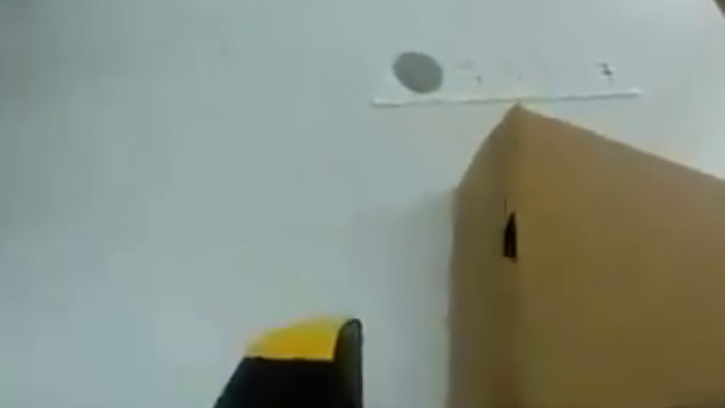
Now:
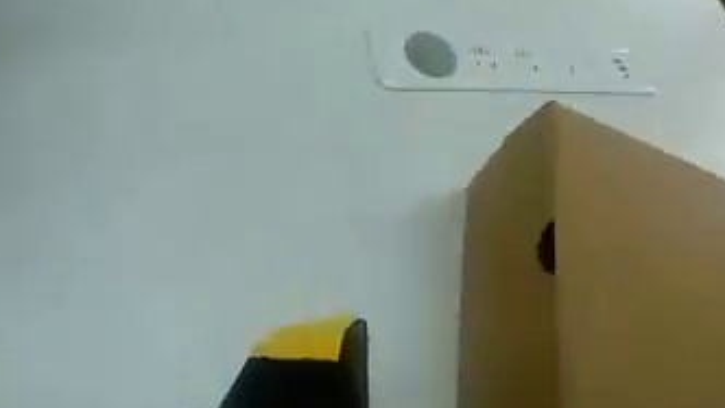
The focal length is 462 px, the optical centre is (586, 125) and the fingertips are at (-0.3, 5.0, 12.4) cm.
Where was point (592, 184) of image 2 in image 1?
[560, 181]
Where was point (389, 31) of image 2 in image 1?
[377, 53]
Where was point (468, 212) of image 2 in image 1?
[457, 211]
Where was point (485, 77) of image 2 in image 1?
[471, 90]
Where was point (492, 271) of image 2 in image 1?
[475, 265]
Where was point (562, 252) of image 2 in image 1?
[523, 239]
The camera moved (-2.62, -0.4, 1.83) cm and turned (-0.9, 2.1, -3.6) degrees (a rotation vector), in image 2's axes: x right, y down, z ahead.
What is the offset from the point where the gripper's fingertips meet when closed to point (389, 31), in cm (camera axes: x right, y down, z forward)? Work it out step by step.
In image 1: (377, 53)
Lens distortion: too large to triangulate
Estimated depth ≈ 28.5 cm
Right of the camera ≈ -13.2 cm
Down from the camera ≈ -6.3 cm
Offset = (right, down, depth) - fingertips = (-13.2, -6.3, 28.5) - (-0.3, 5.0, 12.4) = (-12.9, -11.3, 16.1) cm
Between the fingers? no
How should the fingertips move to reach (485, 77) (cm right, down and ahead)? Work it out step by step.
In image 1: (471, 90)
Lens distortion: small
Corrected for the turn = (471, 90) rotated by (0.9, -2.1, 3.6) degrees = (455, 75)
Shift in x = 455 - 485 = -30 px
Pixels from centre = 455 - 586 = -131 px
Depth = (focal length * move right - pixels from centre * move ahead) / shift = (462 * (-2.62) - (-131) * 1.83) / (-30) = (-1210.44 - (-239.73)) / (-30) = -970.71 / (-30) = 32.4 cm
Right of the camera = (x - centre x) * depth / focal length = (485 - 586) * 32.4 / 462 = -7.1 cm
Down from the camera = (y - centre y) * depth / focal length = (77 - 125) * 32.4 / 462 = -3.4 cm
Offset = (right, down, depth) - fingertips = (-7.1, -3.4, 32.4) - (-0.3, 5.0, 12.4) = (-6.8, -8.4, 20.0) cm
Between the fingers? no
